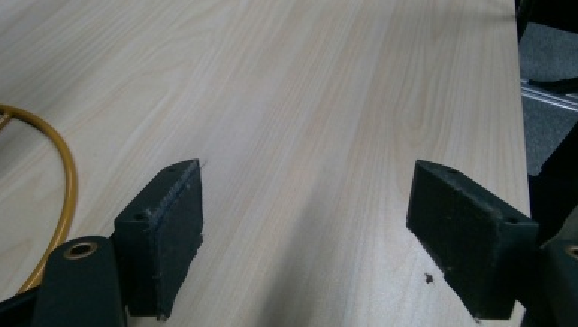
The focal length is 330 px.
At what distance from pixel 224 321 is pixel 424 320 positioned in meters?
0.090

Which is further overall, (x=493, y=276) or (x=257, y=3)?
(x=257, y=3)

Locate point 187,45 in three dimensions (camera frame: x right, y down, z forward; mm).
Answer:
(-75, -87, 236)

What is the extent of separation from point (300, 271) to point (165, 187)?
0.311ft

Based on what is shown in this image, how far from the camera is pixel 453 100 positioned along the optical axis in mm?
230

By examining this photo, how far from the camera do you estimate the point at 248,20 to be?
0.850 ft

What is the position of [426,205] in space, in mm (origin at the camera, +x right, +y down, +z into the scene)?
(40, 12, 95)

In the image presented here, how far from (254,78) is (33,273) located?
164 millimetres

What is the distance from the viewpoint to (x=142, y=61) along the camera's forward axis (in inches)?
8.79

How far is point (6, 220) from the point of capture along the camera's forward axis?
0.155 meters

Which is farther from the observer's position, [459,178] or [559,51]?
[559,51]

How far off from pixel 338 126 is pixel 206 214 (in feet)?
0.321

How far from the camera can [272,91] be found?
8.60 inches

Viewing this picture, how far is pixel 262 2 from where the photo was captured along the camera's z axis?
27.5 cm

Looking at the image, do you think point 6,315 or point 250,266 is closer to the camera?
point 6,315

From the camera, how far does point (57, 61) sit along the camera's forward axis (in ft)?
0.708

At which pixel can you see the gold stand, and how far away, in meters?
(70, 184), 0.165 meters

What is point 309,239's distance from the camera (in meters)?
0.165
